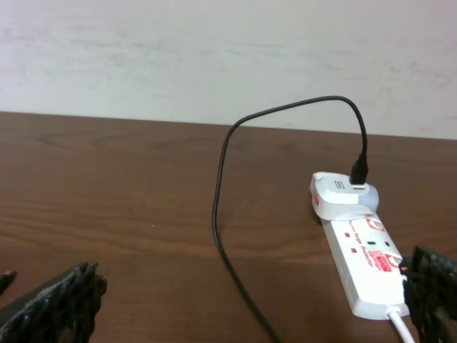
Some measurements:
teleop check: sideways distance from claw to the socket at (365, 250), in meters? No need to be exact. Probably 0.12 meters to the right.
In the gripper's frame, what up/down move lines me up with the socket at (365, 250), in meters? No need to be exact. It's 0.13 meters down in the gripper's frame.
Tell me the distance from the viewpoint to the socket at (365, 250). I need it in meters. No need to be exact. Somewhere near 0.30 meters.
